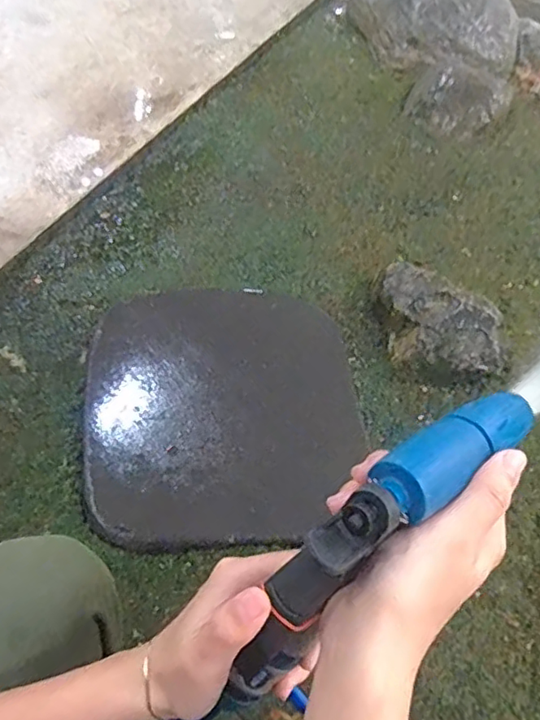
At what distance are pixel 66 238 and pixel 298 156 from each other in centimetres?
55.0

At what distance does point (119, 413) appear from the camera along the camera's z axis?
889mm

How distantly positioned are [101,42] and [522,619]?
1530mm

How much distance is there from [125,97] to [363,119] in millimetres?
570

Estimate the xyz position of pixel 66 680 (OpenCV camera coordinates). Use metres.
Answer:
(-0.107, 0.168, 0.290)

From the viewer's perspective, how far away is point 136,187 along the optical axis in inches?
48.64

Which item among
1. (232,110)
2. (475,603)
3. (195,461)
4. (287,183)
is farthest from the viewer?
(232,110)

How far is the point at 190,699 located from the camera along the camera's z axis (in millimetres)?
266

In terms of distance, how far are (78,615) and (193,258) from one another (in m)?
0.857

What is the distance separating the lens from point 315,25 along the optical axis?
5.512ft

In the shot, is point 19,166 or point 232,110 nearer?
point 19,166

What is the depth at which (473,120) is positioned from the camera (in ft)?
4.532

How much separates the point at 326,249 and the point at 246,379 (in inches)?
14.10

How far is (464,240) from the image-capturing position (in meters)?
1.169

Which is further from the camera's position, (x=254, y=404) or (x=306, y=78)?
(x=306, y=78)

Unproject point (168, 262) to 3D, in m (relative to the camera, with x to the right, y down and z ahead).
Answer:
(-0.199, -0.188, 1.124)

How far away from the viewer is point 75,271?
1090mm

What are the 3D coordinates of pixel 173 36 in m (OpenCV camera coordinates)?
(-0.253, -0.839, 1.527)

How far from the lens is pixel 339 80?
1.537m

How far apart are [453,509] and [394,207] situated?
3.480ft

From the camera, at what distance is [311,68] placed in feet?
5.121

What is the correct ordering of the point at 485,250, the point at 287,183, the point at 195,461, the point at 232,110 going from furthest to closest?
the point at 232,110 → the point at 287,183 → the point at 485,250 → the point at 195,461

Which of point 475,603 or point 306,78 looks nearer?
point 475,603
